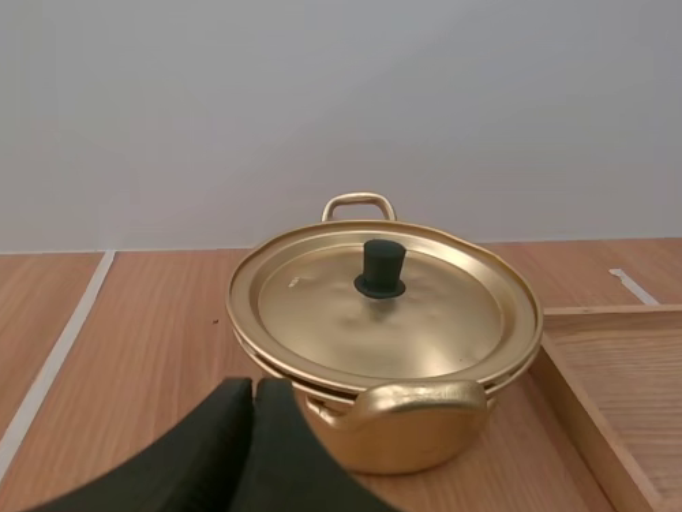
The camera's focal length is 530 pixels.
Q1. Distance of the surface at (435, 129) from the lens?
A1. 18.2 in

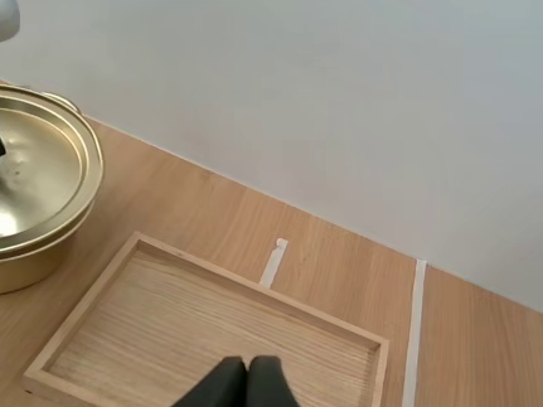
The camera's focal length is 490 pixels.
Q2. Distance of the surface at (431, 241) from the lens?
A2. 21.9 in

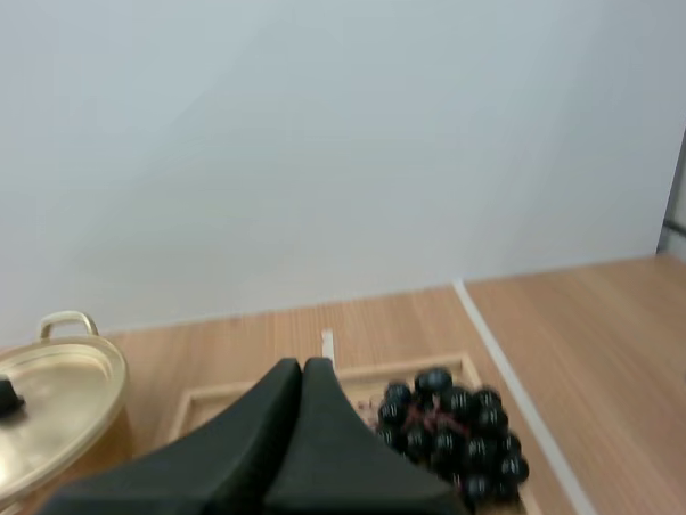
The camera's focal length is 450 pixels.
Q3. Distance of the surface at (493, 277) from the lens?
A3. 24.6 in

